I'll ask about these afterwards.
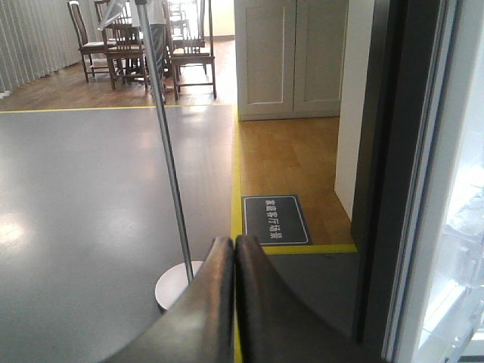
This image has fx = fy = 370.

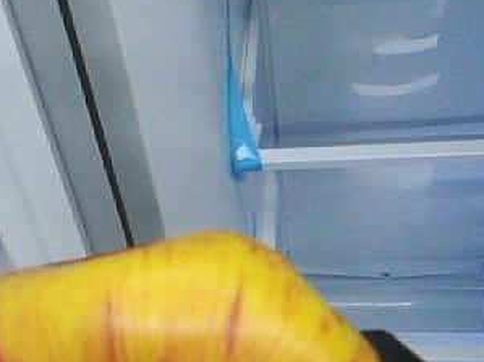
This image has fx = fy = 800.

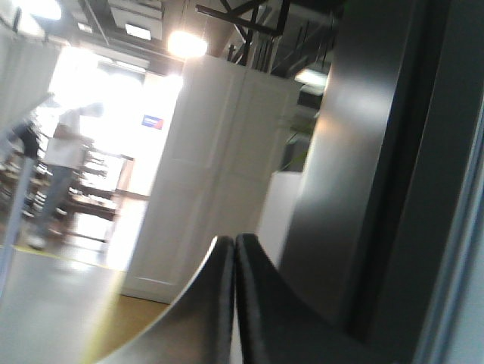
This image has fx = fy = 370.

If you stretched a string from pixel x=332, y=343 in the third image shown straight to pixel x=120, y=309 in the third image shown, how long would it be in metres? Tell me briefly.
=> Approximately 2.59 m.
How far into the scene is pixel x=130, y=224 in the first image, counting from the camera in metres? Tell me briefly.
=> Roughly 1.85 m from the viewpoint.
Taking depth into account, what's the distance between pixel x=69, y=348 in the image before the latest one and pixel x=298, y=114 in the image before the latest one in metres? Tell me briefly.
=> Approximately 0.96 m.
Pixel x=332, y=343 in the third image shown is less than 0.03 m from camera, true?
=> No.
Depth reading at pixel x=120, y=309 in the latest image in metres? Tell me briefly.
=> Close to 2.39 m.
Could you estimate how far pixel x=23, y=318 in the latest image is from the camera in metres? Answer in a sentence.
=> Its depth is about 2.01 m.
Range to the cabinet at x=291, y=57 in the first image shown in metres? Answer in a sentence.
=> It's about 3.00 m away.
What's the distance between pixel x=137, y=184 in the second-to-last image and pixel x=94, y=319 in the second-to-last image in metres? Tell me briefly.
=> Just about 0.32 m.
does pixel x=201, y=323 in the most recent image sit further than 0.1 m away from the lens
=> No.
